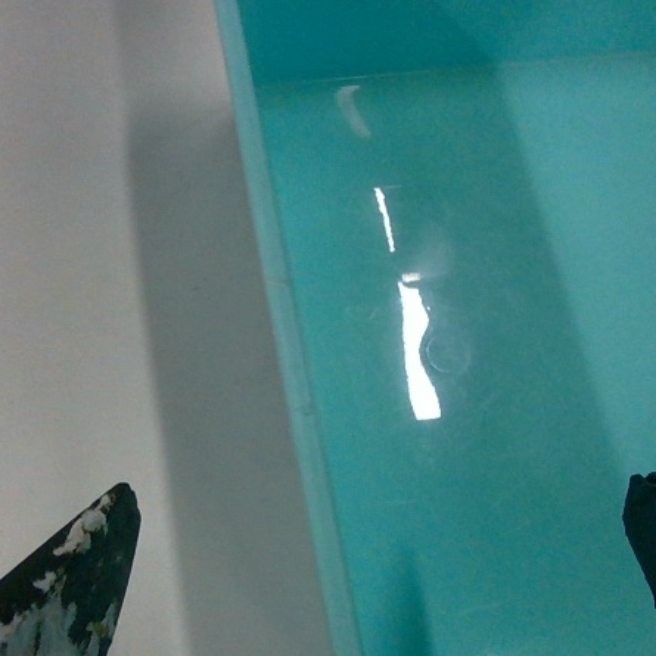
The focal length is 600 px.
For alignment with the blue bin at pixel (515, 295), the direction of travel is right.
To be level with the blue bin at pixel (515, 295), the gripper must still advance 11.6 cm.
